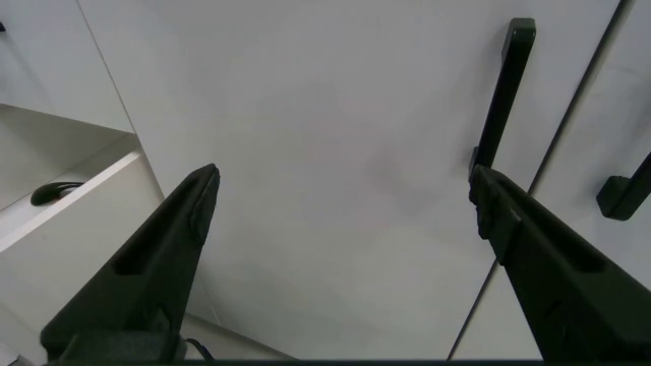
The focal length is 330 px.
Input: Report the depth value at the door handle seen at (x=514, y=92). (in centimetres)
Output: ~19.0cm
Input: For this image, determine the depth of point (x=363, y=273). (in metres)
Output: ~0.374m
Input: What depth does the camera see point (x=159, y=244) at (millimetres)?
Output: ~84mm
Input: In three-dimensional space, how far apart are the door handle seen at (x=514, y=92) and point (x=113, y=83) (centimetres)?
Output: ~35.9cm
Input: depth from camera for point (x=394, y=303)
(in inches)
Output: ~15.1in
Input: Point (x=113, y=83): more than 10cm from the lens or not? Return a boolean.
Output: true
